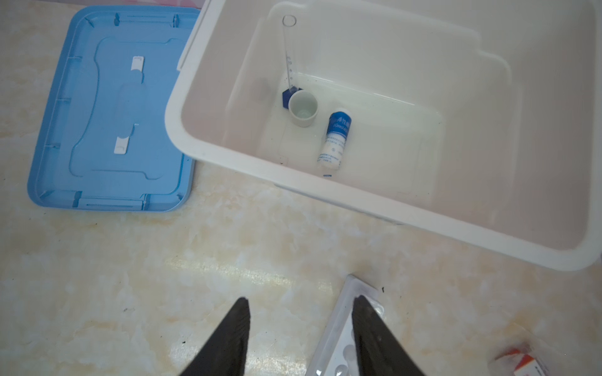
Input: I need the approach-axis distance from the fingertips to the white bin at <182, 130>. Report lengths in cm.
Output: 10.0 centimeters
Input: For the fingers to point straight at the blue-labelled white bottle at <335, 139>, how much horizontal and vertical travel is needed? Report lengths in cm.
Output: 5.7 centimeters right, 0.9 centimeters up
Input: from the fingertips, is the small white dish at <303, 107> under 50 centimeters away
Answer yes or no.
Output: Yes
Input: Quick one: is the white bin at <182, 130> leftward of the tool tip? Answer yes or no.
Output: Yes
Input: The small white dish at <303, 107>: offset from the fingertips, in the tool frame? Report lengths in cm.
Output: 1.0 centimeters right, 4.5 centimeters up, 28.2 centimeters forward
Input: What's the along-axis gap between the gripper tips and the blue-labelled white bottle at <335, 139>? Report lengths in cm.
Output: 23.8 centimeters
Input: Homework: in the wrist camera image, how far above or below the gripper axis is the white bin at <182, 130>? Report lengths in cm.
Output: 5.3 centimeters up
